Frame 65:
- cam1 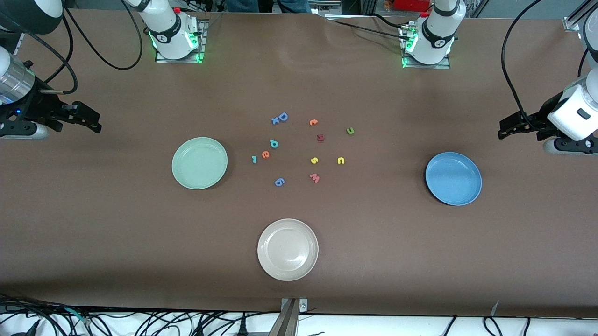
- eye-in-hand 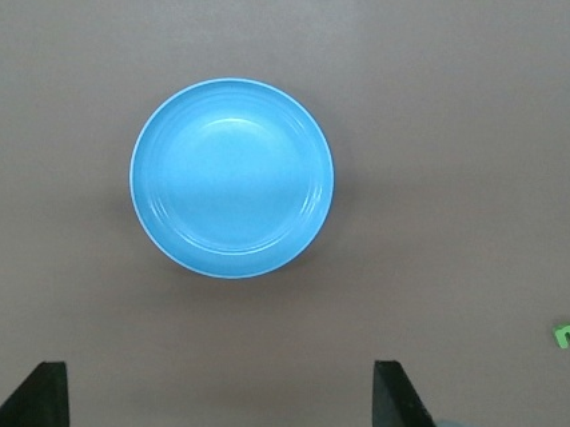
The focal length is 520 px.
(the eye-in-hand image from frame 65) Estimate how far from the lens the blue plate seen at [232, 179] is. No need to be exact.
Roughly 52 cm from the viewpoint.
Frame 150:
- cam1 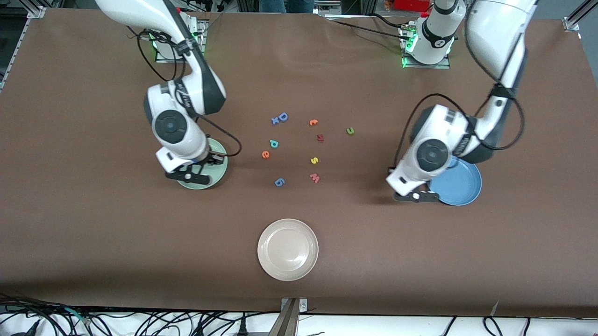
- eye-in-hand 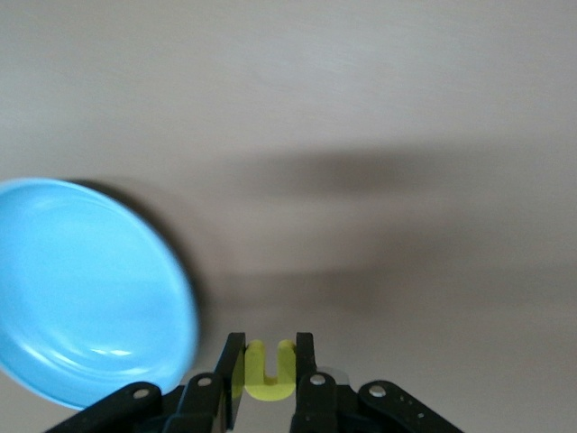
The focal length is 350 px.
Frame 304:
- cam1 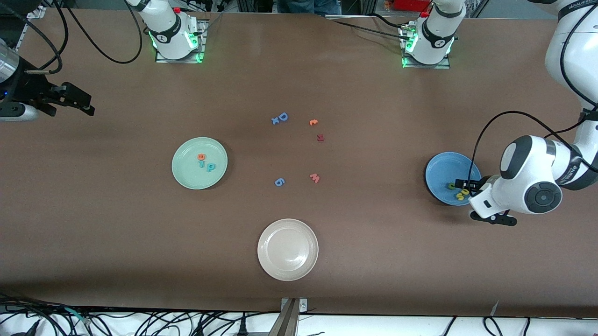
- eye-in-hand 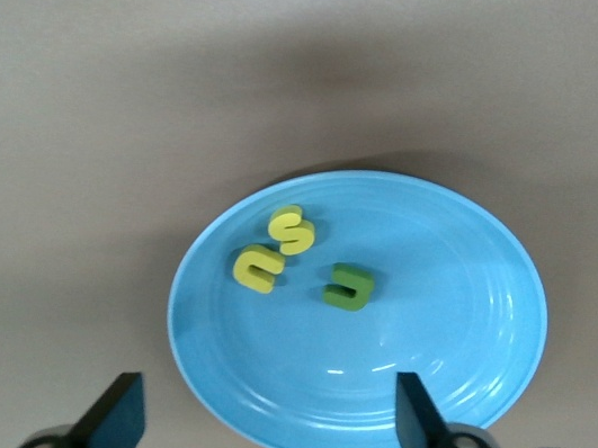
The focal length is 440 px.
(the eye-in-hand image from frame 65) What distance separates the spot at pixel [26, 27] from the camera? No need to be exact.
Depth: 47 cm.
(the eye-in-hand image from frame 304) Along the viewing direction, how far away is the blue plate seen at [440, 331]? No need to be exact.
The blue plate seen at [440, 331] sits about 24 cm away.
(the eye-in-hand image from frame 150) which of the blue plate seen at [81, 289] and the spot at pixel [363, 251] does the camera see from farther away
Farther: the blue plate seen at [81, 289]
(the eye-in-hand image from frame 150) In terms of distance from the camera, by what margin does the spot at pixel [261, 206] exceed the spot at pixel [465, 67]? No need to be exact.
The gap is 4 cm.
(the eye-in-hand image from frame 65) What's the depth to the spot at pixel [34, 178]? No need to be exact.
51 cm or so.
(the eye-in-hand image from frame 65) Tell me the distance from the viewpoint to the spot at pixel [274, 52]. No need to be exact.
49 cm, roughly.
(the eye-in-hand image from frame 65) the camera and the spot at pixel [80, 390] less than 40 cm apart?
no
